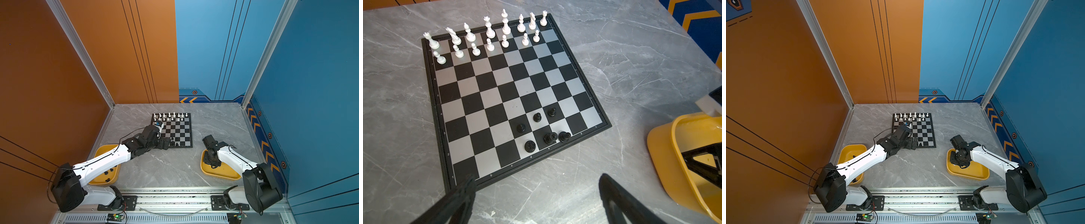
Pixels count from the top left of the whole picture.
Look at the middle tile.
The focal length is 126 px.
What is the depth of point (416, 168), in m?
0.218
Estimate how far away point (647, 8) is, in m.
0.437
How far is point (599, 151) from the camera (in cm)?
26.2
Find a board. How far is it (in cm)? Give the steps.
Position in the image: (499, 97)
Opposite edges: (433, 117), (590, 86)
Size in pixels = √((590 − 433)² + (117 − 86)²) = 160 px
True size ≈ 31.7 cm
Depth = focal length × true size ÷ size in pixels = 126 × 31.7 ÷ 160 = 25.0 cm
